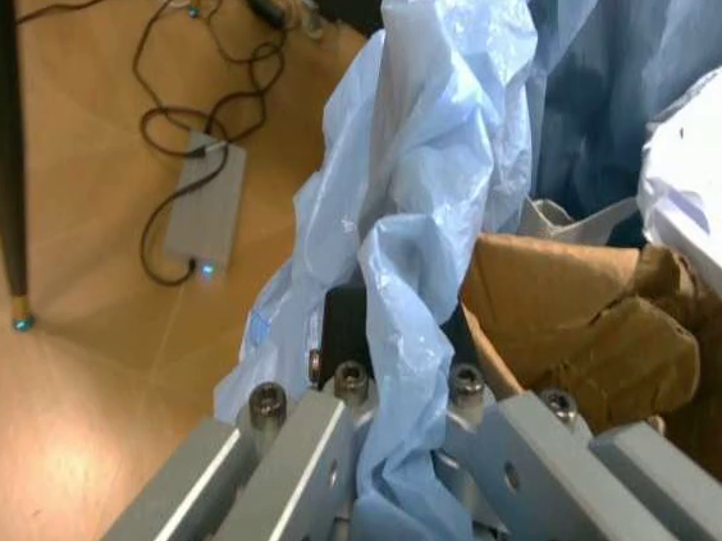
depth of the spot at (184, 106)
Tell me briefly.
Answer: 102.6 cm.
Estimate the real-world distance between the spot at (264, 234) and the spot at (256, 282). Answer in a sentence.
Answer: It comes to 10.1 cm.
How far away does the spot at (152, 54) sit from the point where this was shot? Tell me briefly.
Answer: Close to 104.1 cm.
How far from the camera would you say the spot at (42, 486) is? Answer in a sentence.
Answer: Its depth is about 66.1 cm.
